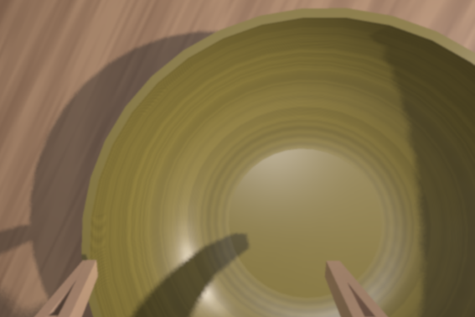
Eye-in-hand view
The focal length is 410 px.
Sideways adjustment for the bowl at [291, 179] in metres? 0.034 m right
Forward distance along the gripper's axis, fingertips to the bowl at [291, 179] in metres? Approx. 0.043 m
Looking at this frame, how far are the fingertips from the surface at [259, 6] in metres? Approx. 0.111 m
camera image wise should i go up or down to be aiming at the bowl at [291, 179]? Up
